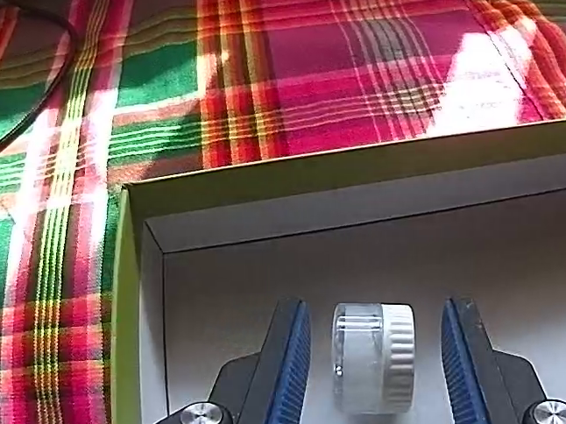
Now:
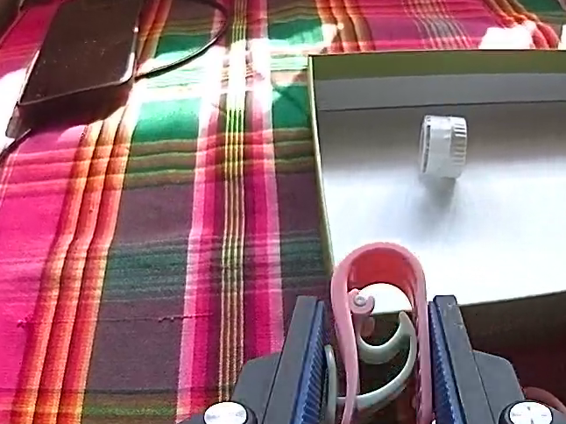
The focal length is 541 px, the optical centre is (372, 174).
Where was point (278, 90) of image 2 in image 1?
[115, 201]
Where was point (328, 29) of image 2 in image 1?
[204, 64]
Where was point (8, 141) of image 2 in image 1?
out of view
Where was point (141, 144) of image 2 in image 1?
out of view
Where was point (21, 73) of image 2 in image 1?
out of view
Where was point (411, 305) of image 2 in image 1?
out of view
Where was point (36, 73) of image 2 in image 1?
out of view
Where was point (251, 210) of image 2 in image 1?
out of view
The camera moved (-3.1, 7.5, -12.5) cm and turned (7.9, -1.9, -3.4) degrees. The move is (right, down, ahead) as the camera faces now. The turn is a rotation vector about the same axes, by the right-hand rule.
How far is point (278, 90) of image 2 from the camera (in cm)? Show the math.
In image 1: (115, 201)
Lens distortion: too large to triangulate
Depth ≈ 29.6 cm
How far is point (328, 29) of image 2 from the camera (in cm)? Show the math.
In image 1: (204, 64)
Lens distortion: too large to triangulate
Depth ≈ 34.1 cm
